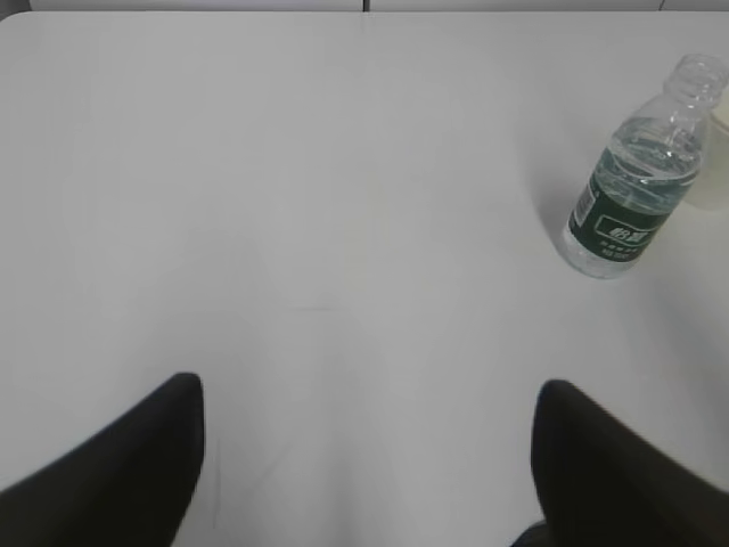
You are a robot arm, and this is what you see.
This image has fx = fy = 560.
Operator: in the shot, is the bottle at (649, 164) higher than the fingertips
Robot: yes
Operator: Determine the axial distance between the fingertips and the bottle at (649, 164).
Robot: approximately 248 millimetres
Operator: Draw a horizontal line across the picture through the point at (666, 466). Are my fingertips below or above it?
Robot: above
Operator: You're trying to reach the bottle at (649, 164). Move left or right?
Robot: right
